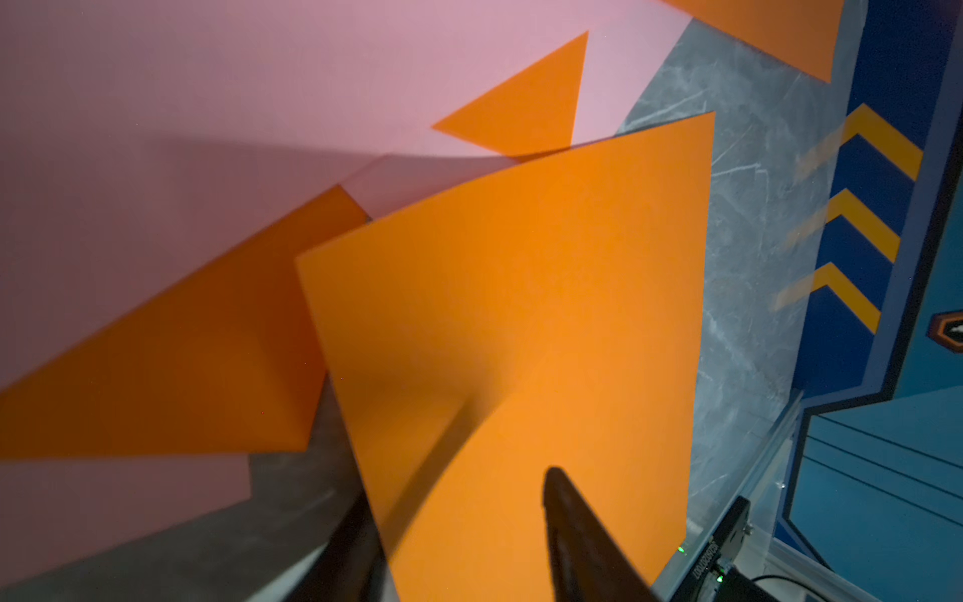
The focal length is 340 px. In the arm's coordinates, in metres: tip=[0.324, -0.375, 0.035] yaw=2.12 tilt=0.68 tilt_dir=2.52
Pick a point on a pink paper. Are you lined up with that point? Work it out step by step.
Pink paper: at (75, 508)
Where the gripper would land if lowered vertically: (451, 465)
Gap right in the image ~ -0.076 m
Gap up in the image ~ 0.022 m, ignoring height (the point only appears below the landing spot because of the viewpoint)
Image right, in the arm's axes = (cos(yaw), sin(yaw)) = (cos(2.12), sin(2.12)) = (-0.522, 0.853)
Image up, in the arm's axes = (-sin(yaw), cos(yaw)) = (-0.853, -0.522)
Move = gap right * image right + gap up * image up = -0.076 * (-0.522, 0.853) + 0.022 * (-0.853, -0.522) = (0.021, -0.076) m
New position = tip + move = (0.324, -0.375) + (0.021, -0.076) = (0.345, -0.451) m
Distance to move = sqrt(0.021**2 + (-0.076)**2) = 0.079 m
Lined up (within 0.02 m)? 0.079 >= 0.02, so no
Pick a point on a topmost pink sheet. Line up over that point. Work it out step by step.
Topmost pink sheet: at (185, 116)
Where the gripper would land if lowered vertically: (451, 465)
Gap right in the image ~ -0.050 m
Gap up in the image ~ 0.086 m
Image right, in the arm's axes = (cos(yaw), sin(yaw)) = (cos(2.12), sin(2.12)) = (-0.522, 0.853)
Image up, in the arm's axes = (-sin(yaw), cos(yaw)) = (-0.853, -0.522)
Move = gap right * image right + gap up * image up = -0.050 * (-0.522, 0.853) + 0.086 * (-0.853, -0.522) = (-0.047, -0.088) m
New position = tip + move = (0.324, -0.375) + (-0.047, -0.088) = (0.277, -0.463) m
Distance to move = sqrt((-0.047)**2 + (-0.088)**2) = 0.100 m
Lined up before moving (within 0.02 m)? 0.100 >= 0.02, so no
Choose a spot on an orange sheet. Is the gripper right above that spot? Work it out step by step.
Orange sheet: at (202, 374)
Where the gripper would land if lowered vertically: (451, 465)
Gap right in the image ~ -0.054 m
Gap up in the image ~ 0.041 m
Image right, in the arm's axes = (cos(yaw), sin(yaw)) = (cos(2.12), sin(2.12)) = (-0.522, 0.853)
Image up, in the arm's axes = (-sin(yaw), cos(yaw)) = (-0.853, -0.522)
Move = gap right * image right + gap up * image up = -0.054 * (-0.522, 0.853) + 0.041 * (-0.853, -0.522) = (-0.007, -0.067) m
New position = tip + move = (0.324, -0.375) + (-0.007, -0.067) = (0.317, -0.442) m
Distance to move = sqrt((-0.007)**2 + (-0.067)**2) = 0.067 m
Lined up (within 0.02 m)? 0.067 >= 0.02, so no
